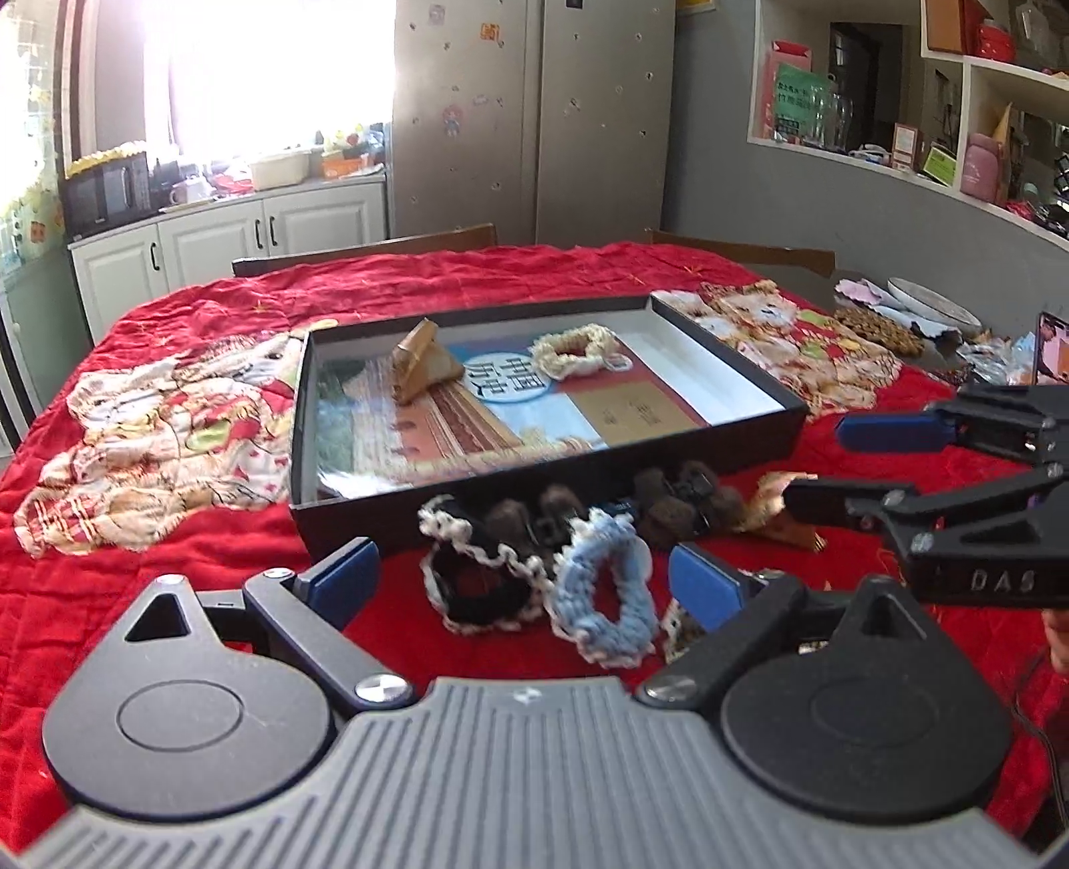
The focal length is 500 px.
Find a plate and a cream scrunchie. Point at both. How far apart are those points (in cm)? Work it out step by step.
Plate: pixel (929, 301), depth: about 67.8 cm
Cream scrunchie: pixel (575, 351), depth: about 41.1 cm
Offset across the image: about 72.1 cm
Depth offset = 67.8 - 41.1 = 26.7 cm
Distance = sqrt(offset across the image^2 + depth offset^2) = sqrt(72.1^2 + 26.7^2) = 76.9 cm
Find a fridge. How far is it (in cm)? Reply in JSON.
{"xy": [528, 114], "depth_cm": 129.2}
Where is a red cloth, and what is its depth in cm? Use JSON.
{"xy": [201, 575], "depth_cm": 20.8}
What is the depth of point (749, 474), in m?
0.301
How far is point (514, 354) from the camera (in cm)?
41.1
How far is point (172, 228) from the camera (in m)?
1.386
